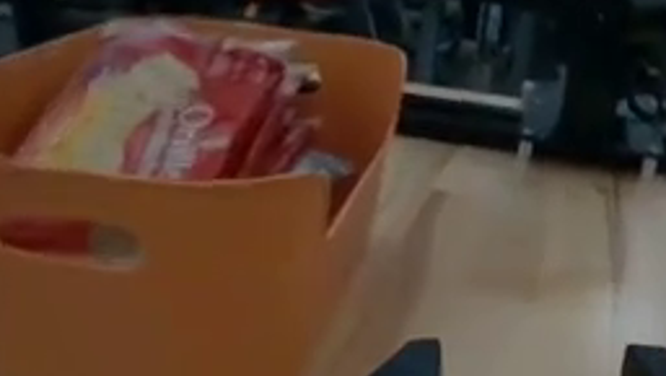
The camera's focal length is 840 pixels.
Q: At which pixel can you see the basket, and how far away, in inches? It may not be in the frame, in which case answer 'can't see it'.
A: (154,216), 12.7 in
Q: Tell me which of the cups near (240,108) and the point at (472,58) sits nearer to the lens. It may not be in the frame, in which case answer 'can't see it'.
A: can't see it
